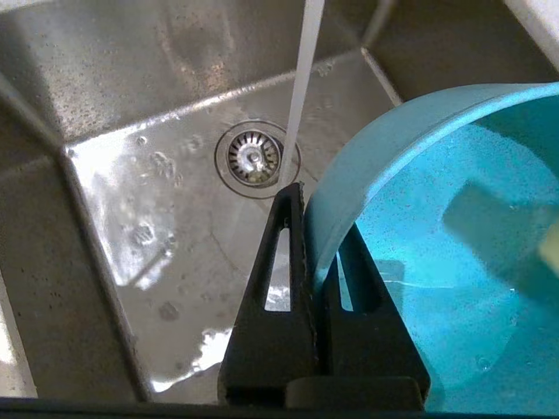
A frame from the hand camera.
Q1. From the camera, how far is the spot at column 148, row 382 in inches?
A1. 16.0

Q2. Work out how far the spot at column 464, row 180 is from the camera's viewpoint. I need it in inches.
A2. 5.9

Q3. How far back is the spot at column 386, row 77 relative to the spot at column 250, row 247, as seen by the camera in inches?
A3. 3.3

